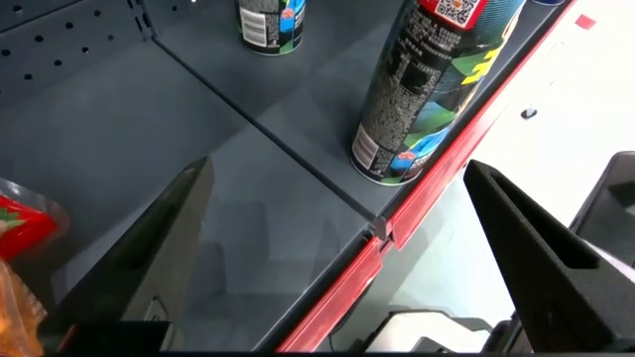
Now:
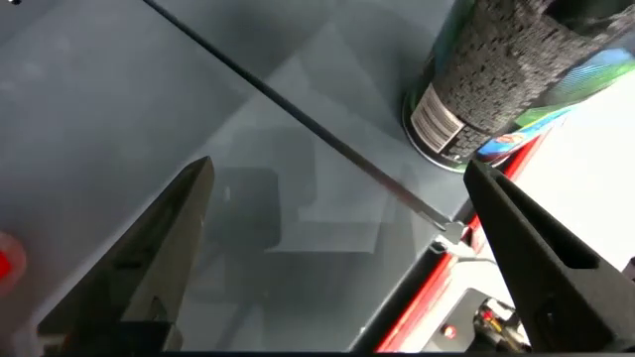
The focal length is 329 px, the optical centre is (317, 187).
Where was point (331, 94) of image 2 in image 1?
[300, 130]
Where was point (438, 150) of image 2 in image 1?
[368, 167]
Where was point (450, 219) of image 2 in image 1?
[376, 215]
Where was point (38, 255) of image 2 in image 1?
[79, 220]
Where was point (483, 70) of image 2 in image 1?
[382, 112]
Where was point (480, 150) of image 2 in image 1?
[391, 165]
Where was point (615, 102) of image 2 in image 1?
[489, 151]
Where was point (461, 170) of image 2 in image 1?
[385, 183]
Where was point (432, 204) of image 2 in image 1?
[363, 204]
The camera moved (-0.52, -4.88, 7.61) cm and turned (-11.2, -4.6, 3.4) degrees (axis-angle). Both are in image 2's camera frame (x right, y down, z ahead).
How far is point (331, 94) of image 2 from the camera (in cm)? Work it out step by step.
Match in image 1: (300, 130)
Lens distortion: small
With the camera's turn undone = (300, 130) rotated by (11.2, 4.6, -3.4) degrees = (321, 61)
Shift in y = 61 - 94 = -33 px
Pixels from centre = 61 - 187 = -126 px
Depth = (focal length · move down - pixels from centre · move ahead) / shift = (329 · (-4.88) - (-126) · 7.61) / (-33) = (-1605.52 - (-958.86)) / (-33) = -646.66 / (-33) = 19.6 cm
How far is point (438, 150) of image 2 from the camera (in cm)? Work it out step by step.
Match in image 1: (368, 167)
Lens distortion: small
With the camera's turn undone = (368, 167) rotated by (11.2, 4.6, -3.4) degrees = (394, 96)
Shift in y = 96 - 150 = -54 px
Pixels from centre = 96 - 187 = -91 px
Depth = (focal length · move down - pixels from centre · move ahead) / shift = (329 · (-4.88) - (-91) · 7.61) / (-54) = (-1605.52 - (-692.51)) / (-54) = -913.01 / (-54) = 16.9 cm
